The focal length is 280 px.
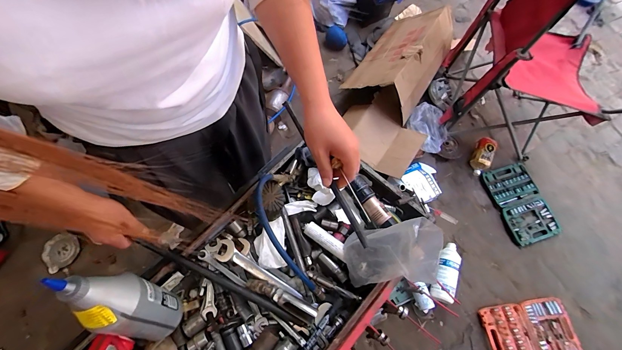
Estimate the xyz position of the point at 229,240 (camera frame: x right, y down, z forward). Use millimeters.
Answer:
(-174, 138, 587)

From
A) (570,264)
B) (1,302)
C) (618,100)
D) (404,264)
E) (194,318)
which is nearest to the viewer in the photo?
(404,264)

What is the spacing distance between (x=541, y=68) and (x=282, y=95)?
1230 millimetres

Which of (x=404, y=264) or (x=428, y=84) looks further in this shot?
(x=428, y=84)

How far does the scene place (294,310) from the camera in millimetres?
536

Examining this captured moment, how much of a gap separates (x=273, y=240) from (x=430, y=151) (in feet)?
3.818

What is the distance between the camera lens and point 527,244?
4.347 feet

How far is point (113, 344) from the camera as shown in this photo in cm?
47.5

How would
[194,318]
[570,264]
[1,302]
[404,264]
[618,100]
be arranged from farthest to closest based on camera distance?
[618,100], [570,264], [1,302], [194,318], [404,264]

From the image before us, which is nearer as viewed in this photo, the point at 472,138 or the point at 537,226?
the point at 537,226

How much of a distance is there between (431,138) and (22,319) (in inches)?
77.41

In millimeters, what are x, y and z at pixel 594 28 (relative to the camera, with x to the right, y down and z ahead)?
(1974, -1019, 1927)

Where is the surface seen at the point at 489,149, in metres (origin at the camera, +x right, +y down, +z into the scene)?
(0.921, -0.131, 1.424)

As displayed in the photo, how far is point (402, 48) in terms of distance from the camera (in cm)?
138.1

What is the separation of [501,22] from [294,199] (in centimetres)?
132.2

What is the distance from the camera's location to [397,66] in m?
1.292

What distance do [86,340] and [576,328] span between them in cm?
171.4

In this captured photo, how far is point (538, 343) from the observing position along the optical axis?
3.755 ft

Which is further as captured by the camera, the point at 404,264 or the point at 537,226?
the point at 537,226

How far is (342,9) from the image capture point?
1724 mm

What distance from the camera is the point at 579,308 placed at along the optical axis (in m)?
1.208

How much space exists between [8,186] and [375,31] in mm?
1801

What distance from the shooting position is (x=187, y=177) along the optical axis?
55.3 cm
